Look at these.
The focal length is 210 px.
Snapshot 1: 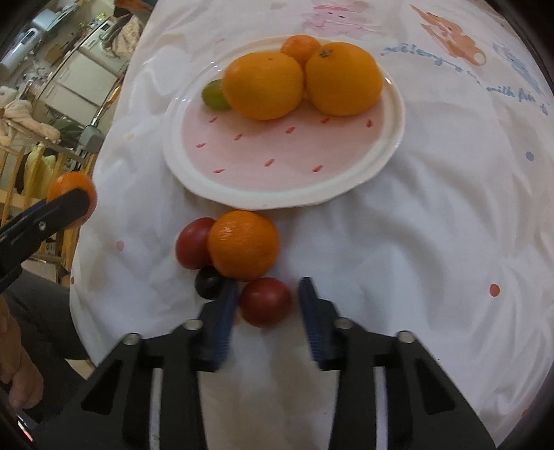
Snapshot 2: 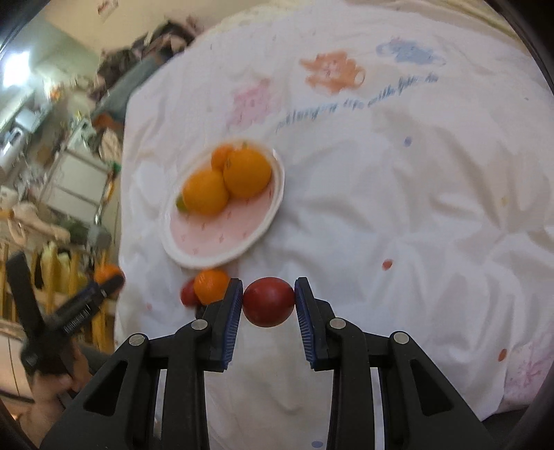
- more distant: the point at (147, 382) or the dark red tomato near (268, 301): the dark red tomato near (268, 301)
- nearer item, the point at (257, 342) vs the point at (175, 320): the point at (257, 342)
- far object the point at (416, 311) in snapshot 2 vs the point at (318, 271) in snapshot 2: the point at (318, 271) in snapshot 2
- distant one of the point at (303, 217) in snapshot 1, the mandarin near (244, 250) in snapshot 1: the point at (303, 217) in snapshot 1
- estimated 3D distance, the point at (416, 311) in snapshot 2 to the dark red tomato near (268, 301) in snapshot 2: 12.1 cm
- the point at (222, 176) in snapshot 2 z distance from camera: 26.4 cm
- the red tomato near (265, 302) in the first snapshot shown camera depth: 11.5 cm
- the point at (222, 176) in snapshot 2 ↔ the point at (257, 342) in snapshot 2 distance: 20.1 cm
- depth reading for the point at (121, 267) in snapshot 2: 32.6 cm
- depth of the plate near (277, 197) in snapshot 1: 12.4 cm
